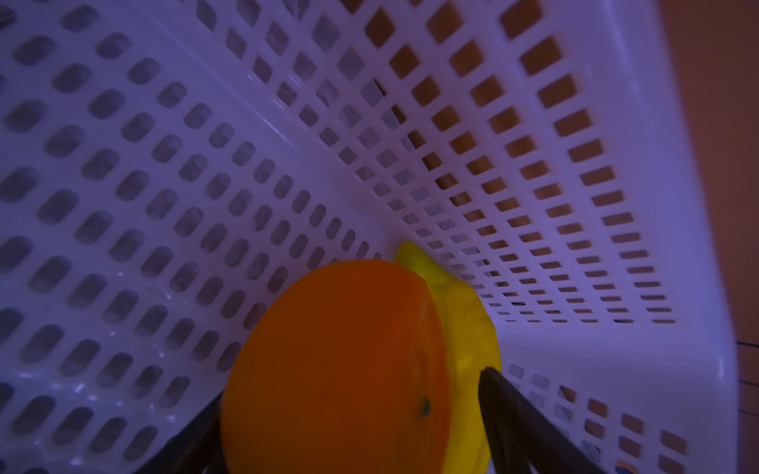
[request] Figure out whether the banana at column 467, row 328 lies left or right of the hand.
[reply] right
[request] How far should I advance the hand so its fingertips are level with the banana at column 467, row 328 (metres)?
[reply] 0.036m
